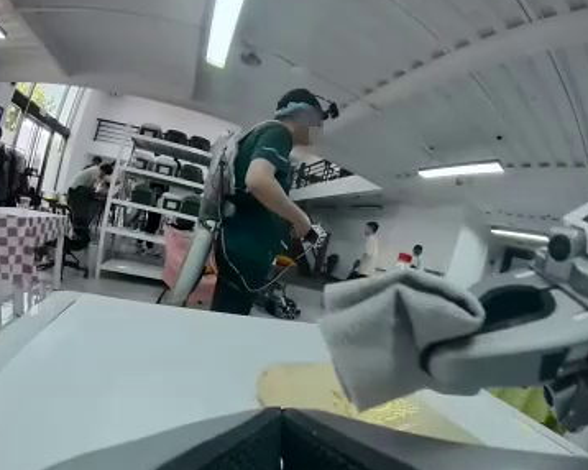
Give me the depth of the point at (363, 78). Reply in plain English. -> The depth is 2.63 m.
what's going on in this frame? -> A gripper holds a folded cloth over a tabletop with a yellowish patch on it, while a person wearing a cap and a backpack stands behind it in a large room with shelving.
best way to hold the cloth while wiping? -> Grip a bunched fold firmly and press lightly.
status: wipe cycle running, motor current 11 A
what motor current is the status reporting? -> The motor current is reported as 11 A.
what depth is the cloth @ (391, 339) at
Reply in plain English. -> Somewhere near 0.12 m.
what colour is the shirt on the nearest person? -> Dark green
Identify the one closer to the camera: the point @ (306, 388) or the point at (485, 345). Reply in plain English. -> The point at (485, 345) is nearer the lens.
